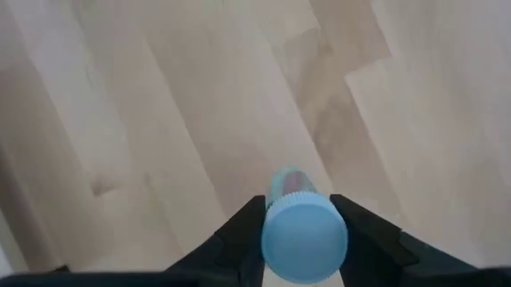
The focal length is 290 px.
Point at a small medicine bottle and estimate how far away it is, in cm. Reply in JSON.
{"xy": [302, 233], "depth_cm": 8.4}
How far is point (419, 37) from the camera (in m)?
0.250
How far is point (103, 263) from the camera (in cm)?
24.1
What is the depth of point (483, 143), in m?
0.252
